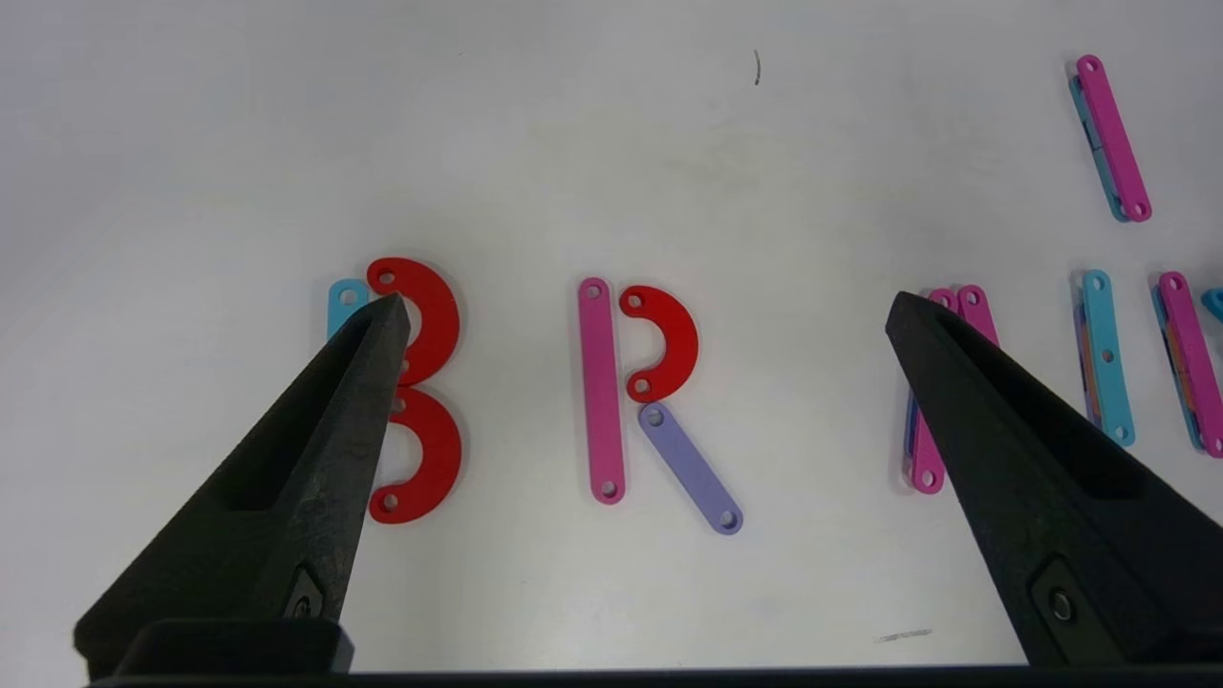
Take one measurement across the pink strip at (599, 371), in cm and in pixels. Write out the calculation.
Actual size ≈ 13.0 cm
Opposite edges: (593, 277), (608, 504)
Size in pixels = √((608 - 593)² + (504 - 277)²) = 227 px
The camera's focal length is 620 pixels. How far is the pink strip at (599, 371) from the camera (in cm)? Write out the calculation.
Depth = focal length × actual size / size in pixels = 620 × 13.0 / 227 = 35.5 cm
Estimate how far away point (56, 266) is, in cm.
32.3
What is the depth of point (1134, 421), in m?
0.410
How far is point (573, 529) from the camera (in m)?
0.339
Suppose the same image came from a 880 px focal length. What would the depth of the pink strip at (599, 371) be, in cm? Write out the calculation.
Depth = focal length × actual size / size in pixels = 880 × 13.0 / 227 = 50.4 cm
